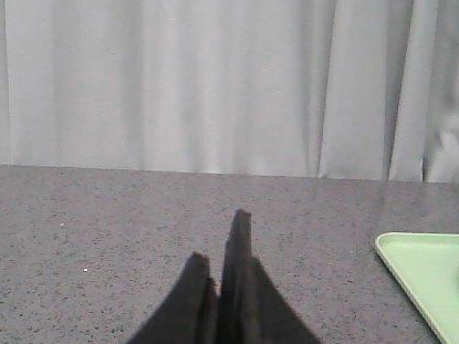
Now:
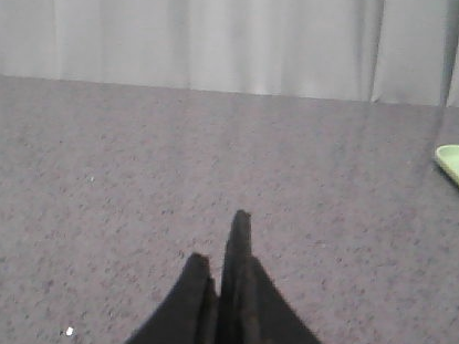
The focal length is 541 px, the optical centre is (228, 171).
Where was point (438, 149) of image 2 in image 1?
[378, 239]
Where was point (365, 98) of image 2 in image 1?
[312, 175]
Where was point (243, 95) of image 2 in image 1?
[197, 175]
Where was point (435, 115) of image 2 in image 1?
[378, 191]
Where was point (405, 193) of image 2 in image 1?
[347, 289]
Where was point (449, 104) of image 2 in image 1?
[391, 178]
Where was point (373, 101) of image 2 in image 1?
[320, 177]
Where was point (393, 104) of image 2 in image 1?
[339, 179]
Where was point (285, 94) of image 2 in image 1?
[237, 170]
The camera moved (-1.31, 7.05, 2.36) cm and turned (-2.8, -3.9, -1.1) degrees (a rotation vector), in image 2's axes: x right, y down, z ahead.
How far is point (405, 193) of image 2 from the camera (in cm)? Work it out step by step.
Same point in image 1: (347, 289)
Lens distortion: small
Without the rotation = (347, 289) rotated by (2.8, 3.9, 1.1) degrees = (383, 266)
Parallax in y = 266 − 193 = 73 px
Pixels from centre = 266 − 171 = 95 px
Depth = (focal length × move down − pixels from centre × move ahead) ÷ parallax = (541 × 7.05 − 95 × 2.36) ÷ 73 = (3814.05 − 224.2) ÷ 73 = 3589.85 ÷ 73 = 49.2 cm
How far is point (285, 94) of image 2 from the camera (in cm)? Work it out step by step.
Same point in image 1: (237, 170)
Lens distortion: small
Without the rotation = (237, 170) rotated by (2.8, 3.9, 1.1) degrees = (274, 144)
Parallax in y = 144 − 94 = 50 px
Pixels from centre = 144 − 171 = -27 px
Depth = (focal length × move down − pixels from centre × move ahead) ÷ parallax = (541 × 7.05 − (-27) × 2.36) ÷ 50 = (3814.05 − (-63.72)) ÷ 50 = 3877.77 ÷ 50 = 77.6 cm
